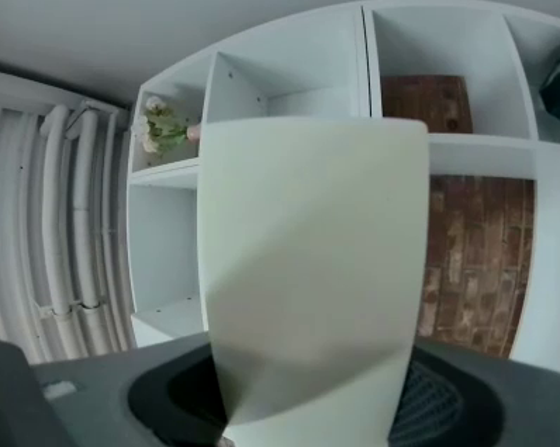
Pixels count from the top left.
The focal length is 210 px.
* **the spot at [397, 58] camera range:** 387 mm
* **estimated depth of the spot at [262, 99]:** 620 mm
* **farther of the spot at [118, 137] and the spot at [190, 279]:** the spot at [118, 137]
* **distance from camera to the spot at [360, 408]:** 58 mm
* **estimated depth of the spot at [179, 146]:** 708 mm
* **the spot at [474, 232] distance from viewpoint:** 450 mm
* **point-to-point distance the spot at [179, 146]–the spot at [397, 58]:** 719 mm
